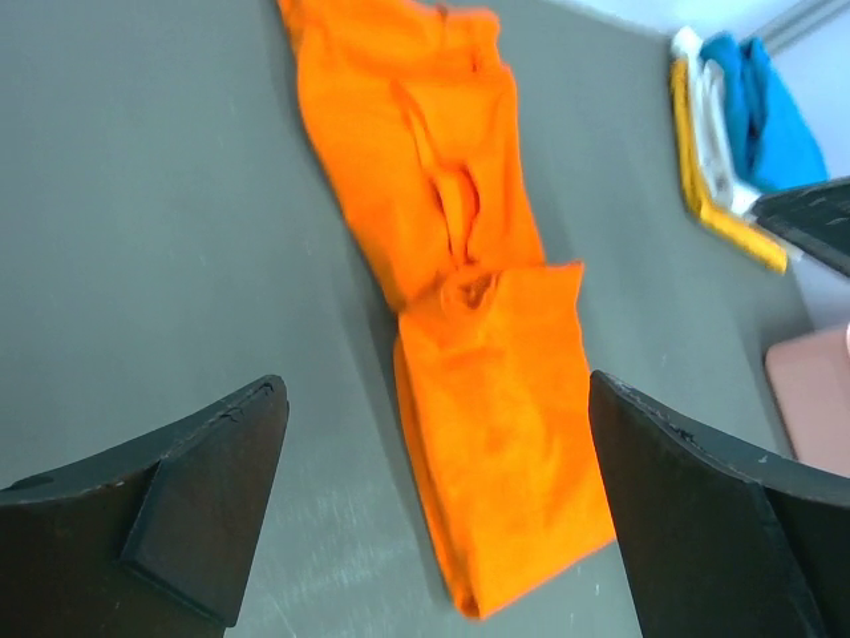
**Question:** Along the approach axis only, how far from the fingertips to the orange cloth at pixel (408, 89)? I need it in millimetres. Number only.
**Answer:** 254

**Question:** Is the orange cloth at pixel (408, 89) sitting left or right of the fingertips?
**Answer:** left

